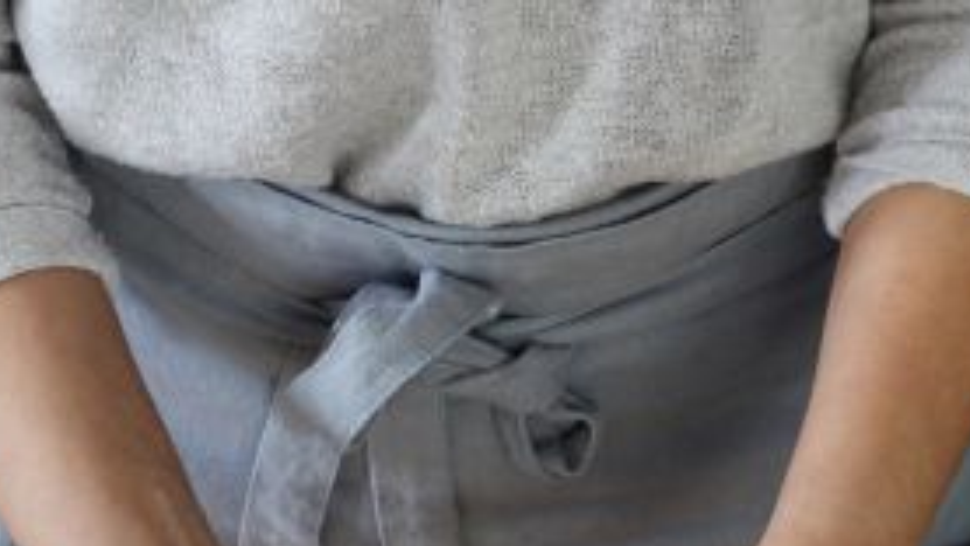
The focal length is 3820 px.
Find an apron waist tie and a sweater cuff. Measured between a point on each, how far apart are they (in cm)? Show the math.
Apron waist tie: pixel (404, 425), depth: about 144.3 cm
Sweater cuff: pixel (968, 183), depth: about 132.8 cm
Gap across the image: about 20.9 cm
Depth gap = 144.3 - 132.8 = 11.5 cm
Distance = sqrt(gap across the image^2 + depth gap^2) = sqrt(20.9^2 + 11.5^2) = 23.9 cm
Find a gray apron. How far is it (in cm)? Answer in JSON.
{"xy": [474, 376], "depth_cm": 142.4}
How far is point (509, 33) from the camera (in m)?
1.305
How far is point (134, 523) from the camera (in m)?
1.302
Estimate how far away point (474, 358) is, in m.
1.415
